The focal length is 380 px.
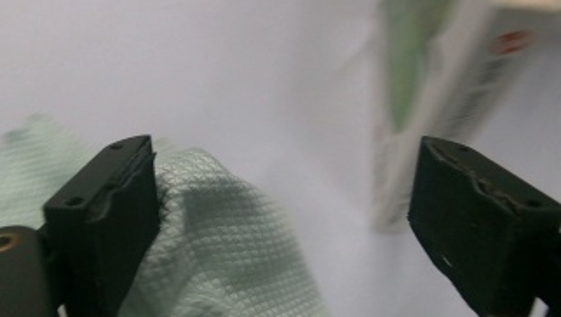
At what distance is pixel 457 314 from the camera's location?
17.8 centimetres

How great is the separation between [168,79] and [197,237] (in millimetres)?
146

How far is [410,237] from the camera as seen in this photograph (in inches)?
7.77

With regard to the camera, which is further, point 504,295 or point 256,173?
point 256,173

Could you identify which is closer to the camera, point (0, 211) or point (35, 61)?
point (0, 211)

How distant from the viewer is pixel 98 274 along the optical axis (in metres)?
0.069

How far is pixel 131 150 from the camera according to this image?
91mm

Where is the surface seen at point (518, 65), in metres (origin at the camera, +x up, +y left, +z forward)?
(0.025, -0.063, 0.103)

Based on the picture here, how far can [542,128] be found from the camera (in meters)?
0.249

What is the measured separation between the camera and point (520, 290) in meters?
0.074

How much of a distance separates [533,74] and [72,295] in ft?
1.035

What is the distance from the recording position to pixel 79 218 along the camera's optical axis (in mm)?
66

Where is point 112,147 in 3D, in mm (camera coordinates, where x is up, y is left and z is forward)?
(3, 43, 94)

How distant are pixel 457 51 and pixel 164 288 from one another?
11.1cm

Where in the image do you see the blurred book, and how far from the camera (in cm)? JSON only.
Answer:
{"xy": [452, 87], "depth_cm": 11.5}

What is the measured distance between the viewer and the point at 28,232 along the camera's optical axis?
68 millimetres

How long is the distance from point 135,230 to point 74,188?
0.062 ft

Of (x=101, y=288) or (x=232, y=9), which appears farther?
(x=232, y=9)

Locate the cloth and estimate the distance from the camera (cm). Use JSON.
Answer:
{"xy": [230, 253], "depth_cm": 13.8}
